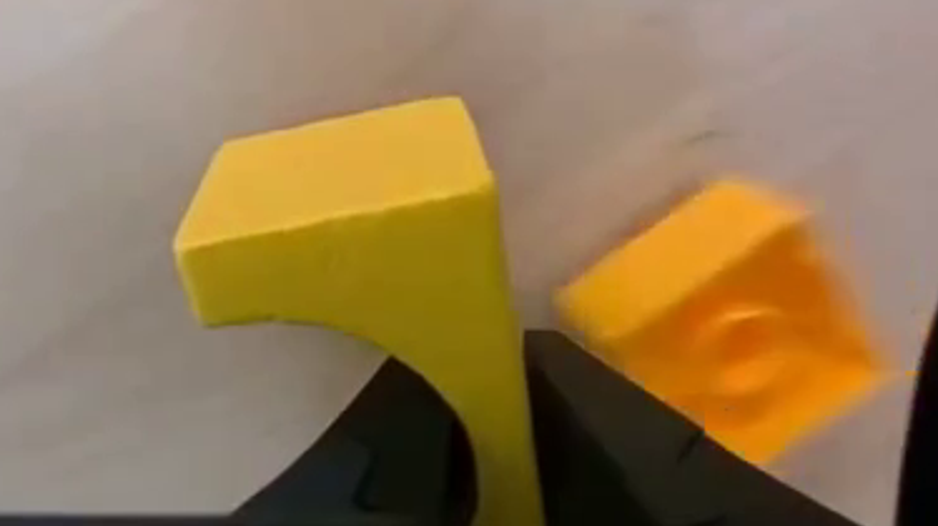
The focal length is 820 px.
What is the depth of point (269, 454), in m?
0.135
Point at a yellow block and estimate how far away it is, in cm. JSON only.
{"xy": [342, 221], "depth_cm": 7.4}
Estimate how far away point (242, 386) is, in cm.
13.0
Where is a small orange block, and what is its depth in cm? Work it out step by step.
Location: (711, 309)
Edges: (657, 224), (802, 435)
Size in the image = √((802 − 657)² + (435 − 224)²) = 256 px
Real size ≈ 3.6 cm
Distance from the camera = focal length × real size ÷ size in the image = 820 × 3.6 ÷ 256 = 11.5 cm
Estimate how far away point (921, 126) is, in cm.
13.0
